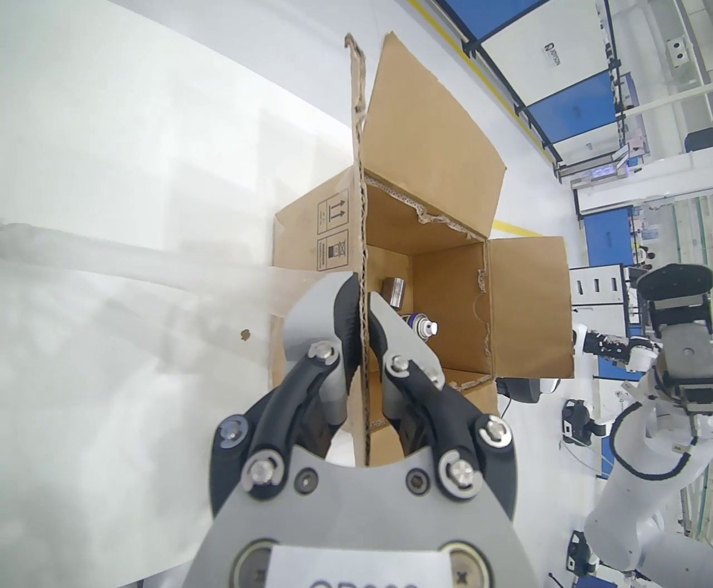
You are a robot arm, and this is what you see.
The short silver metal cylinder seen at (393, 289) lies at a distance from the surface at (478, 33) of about 299.1 cm.
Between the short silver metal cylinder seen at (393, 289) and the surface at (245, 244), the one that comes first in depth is the surface at (245, 244).
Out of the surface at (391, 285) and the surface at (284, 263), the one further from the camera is the surface at (391, 285).
